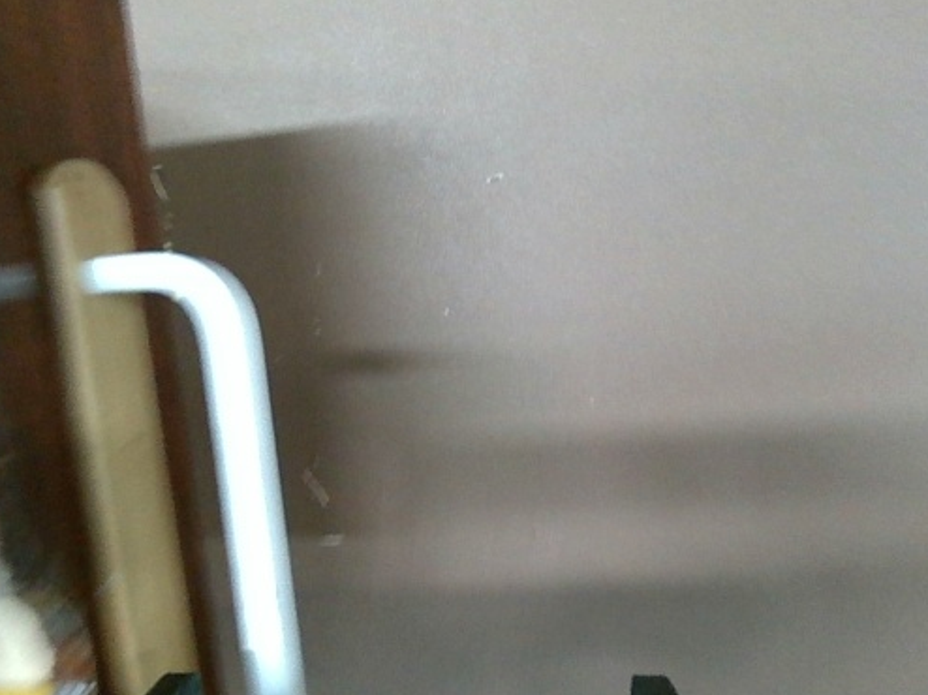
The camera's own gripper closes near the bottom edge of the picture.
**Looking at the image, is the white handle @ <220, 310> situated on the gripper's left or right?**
left

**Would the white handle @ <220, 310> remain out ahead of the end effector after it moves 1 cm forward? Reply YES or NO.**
YES

